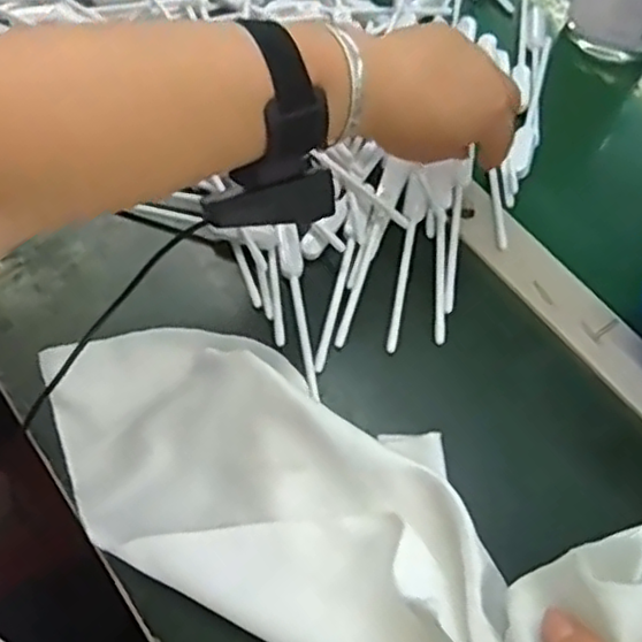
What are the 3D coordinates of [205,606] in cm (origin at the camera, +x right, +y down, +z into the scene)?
(-5.7, 14.1, 34.8)

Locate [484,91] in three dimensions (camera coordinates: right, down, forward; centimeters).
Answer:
(8.9, -12.3, 40.9)

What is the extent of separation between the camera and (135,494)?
38.2 centimetres

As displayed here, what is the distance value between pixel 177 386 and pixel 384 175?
201 millimetres

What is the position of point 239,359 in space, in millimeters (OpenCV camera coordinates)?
(-46, 22, 414)

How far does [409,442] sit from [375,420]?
0.03m

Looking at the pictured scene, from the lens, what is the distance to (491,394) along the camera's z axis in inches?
17.17

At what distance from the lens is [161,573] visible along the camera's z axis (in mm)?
356

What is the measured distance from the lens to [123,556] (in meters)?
0.36

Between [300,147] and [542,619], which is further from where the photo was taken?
[300,147]

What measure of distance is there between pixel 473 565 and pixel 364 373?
13.7 cm

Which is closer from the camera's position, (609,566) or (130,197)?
(609,566)

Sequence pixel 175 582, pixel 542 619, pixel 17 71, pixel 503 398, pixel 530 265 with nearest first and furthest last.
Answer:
pixel 17 71 < pixel 542 619 < pixel 175 582 < pixel 503 398 < pixel 530 265

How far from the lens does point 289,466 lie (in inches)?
15.25

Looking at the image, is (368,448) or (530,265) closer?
(368,448)

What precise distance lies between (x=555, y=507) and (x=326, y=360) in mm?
154

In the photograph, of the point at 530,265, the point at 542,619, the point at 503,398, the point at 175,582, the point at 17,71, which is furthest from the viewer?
the point at 530,265

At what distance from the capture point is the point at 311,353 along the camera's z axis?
442mm

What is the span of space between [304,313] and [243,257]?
0.188 feet

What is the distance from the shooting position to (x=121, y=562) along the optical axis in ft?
1.19

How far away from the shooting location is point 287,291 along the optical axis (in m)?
0.46

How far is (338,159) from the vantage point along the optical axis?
0.48 meters

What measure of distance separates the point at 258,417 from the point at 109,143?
166 mm
